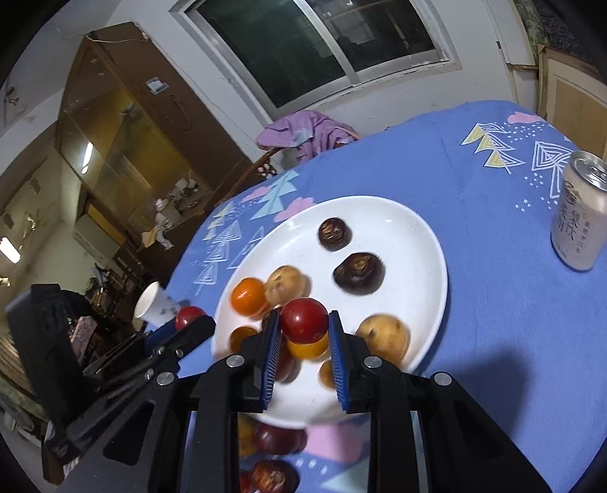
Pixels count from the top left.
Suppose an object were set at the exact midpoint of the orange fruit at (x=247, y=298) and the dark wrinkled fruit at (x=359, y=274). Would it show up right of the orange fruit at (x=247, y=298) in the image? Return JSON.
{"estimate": "yes"}
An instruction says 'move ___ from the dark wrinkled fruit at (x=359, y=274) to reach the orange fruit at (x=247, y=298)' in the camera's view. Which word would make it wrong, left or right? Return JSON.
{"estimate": "right"}
